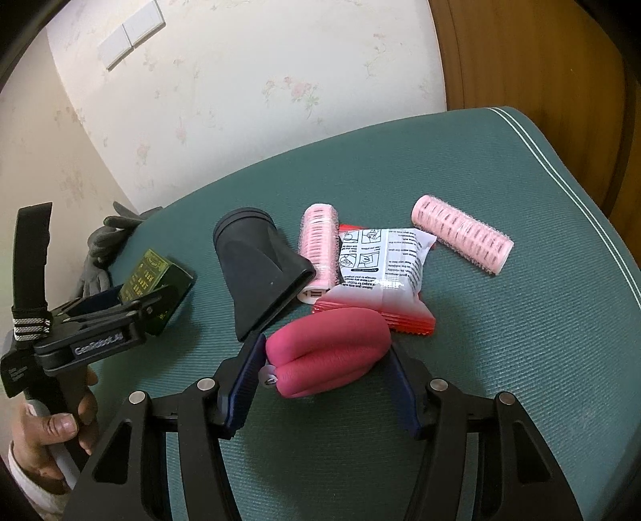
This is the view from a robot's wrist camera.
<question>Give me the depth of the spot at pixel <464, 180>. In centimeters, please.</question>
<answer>17.3</answer>
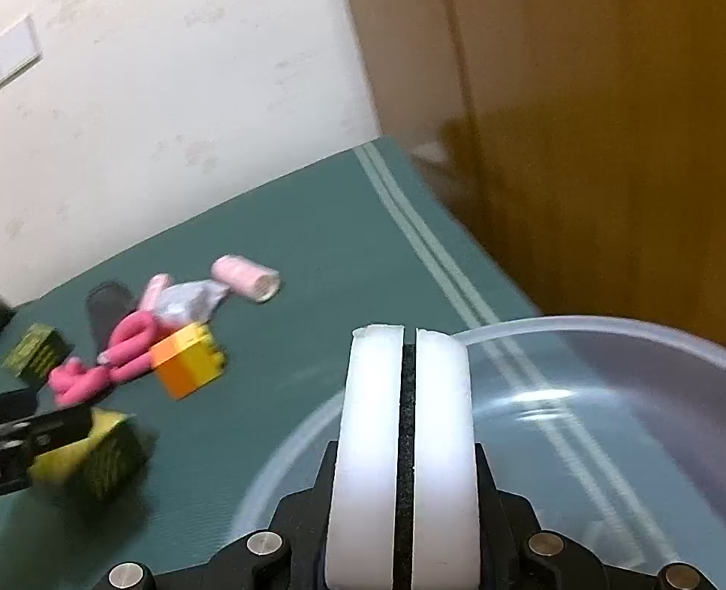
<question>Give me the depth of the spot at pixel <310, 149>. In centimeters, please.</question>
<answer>75.6</answer>
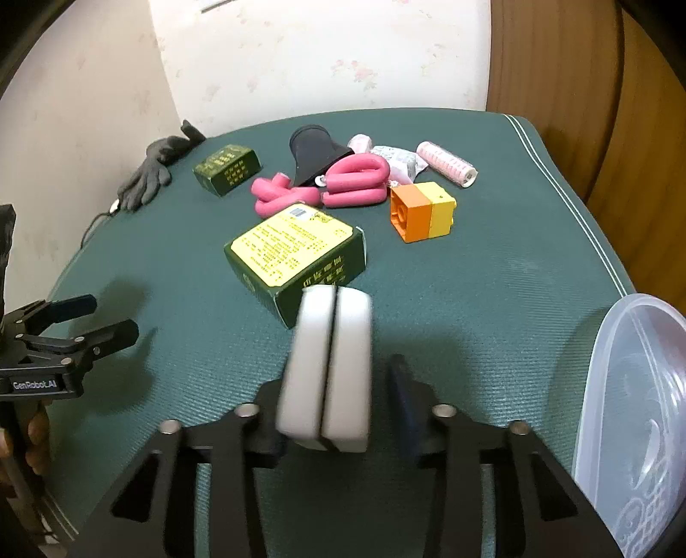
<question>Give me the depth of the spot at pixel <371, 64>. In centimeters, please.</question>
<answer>45.2</answer>
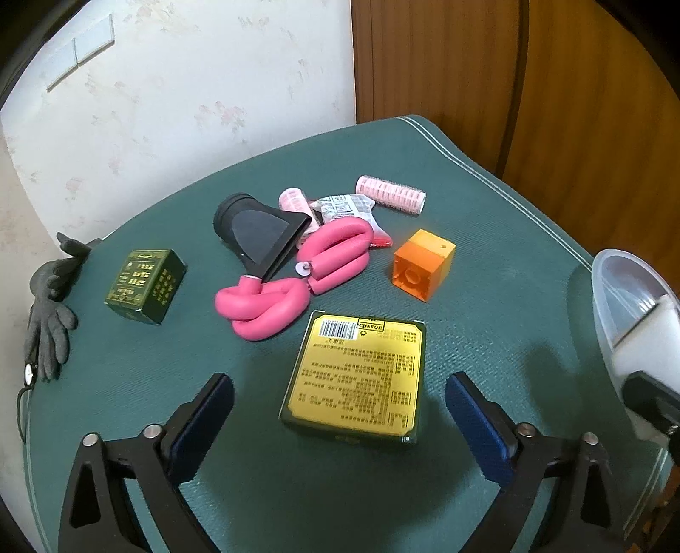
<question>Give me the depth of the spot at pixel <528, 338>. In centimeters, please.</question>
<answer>16.4</answer>
